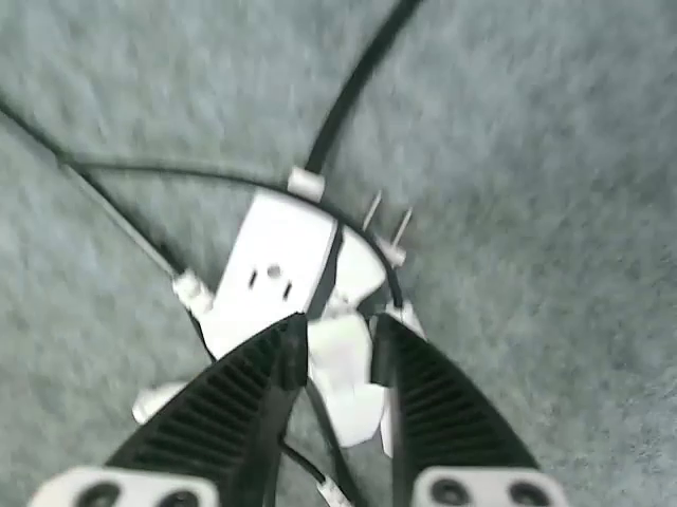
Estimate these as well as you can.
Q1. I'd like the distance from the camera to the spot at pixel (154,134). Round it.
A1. 16 cm.

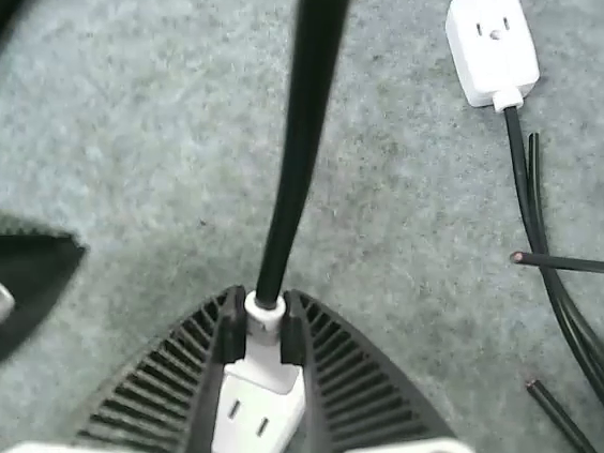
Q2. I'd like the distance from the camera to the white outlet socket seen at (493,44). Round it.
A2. 22 cm.

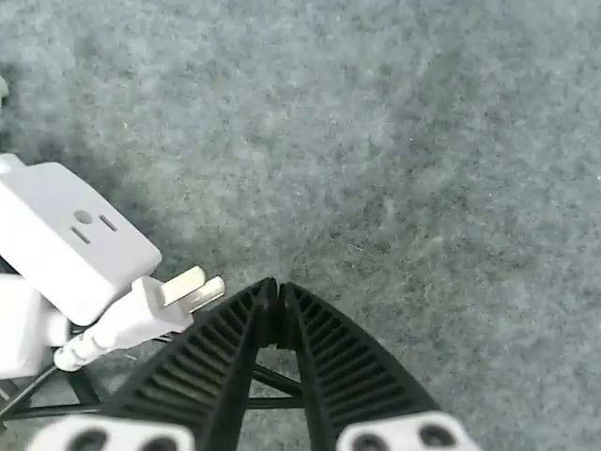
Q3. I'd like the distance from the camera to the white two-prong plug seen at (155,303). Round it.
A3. 12 cm.

